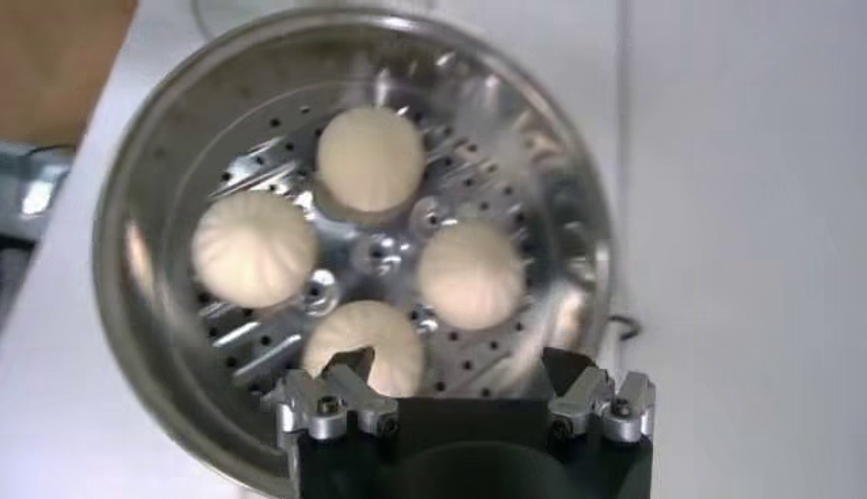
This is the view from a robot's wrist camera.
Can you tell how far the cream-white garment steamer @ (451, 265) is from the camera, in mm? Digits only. no cream-white garment steamer in this image
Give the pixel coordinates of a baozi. (370, 156)
